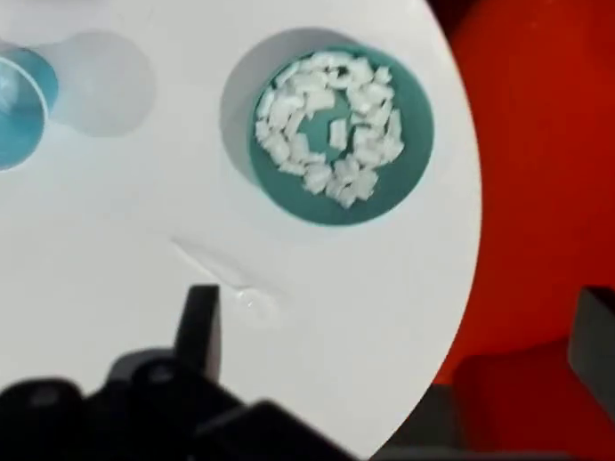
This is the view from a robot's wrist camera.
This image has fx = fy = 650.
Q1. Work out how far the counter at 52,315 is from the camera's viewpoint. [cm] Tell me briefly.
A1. The camera depth at the counter at 52,315 is 70 centimeters.

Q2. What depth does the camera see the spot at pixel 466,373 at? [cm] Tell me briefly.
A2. The spot at pixel 466,373 sits 133 centimeters from the camera.

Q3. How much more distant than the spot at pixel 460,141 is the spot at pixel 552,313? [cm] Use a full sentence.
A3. The camera's distance to the spot at pixel 552,313 is greater than its distance to the spot at pixel 460,141 by 53 centimeters.

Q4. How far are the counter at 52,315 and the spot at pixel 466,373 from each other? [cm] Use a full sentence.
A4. The 3D distance between the counter at 52,315 and the spot at pixel 466,373 comes to 90 centimeters.

